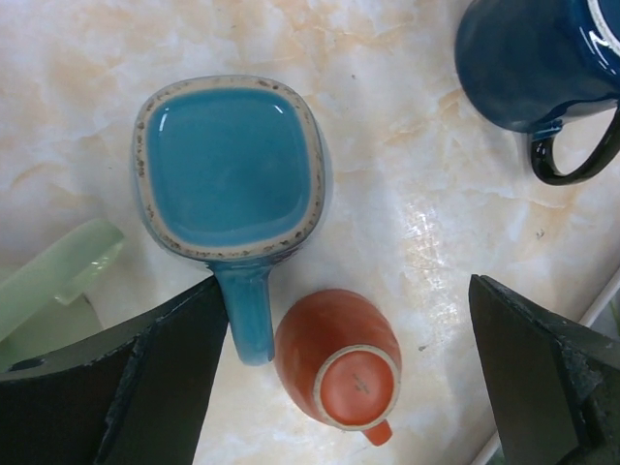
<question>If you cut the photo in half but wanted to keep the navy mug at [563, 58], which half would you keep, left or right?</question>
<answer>right</answer>
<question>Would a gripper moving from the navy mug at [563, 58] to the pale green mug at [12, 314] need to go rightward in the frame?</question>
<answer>no</answer>
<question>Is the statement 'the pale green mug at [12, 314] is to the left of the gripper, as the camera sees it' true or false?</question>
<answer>true</answer>
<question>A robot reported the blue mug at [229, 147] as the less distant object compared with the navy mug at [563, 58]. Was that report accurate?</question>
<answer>yes</answer>
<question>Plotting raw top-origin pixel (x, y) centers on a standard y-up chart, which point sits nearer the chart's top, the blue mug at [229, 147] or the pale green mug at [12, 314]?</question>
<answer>the pale green mug</answer>
